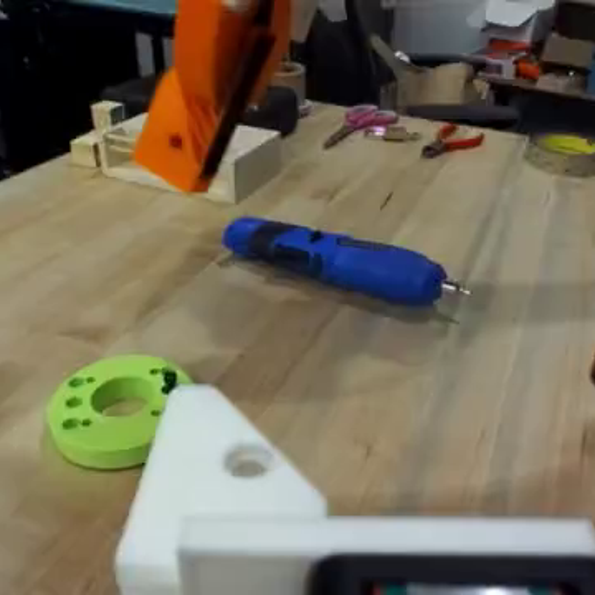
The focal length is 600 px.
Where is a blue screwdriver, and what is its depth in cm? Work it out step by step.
Position in the image: (384, 271)
Edge pixels: (226, 232), (468, 292)
Span in the image = √((468 - 226)² + (292 - 232)²) = 249 px
True span ≈ 22.4 cm
Distance from the camera = focal length × true span / span in the image = 600 × 22.4 / 249 = 54.0 cm
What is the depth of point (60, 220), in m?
0.62
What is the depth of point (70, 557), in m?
0.31
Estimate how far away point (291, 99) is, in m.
0.87
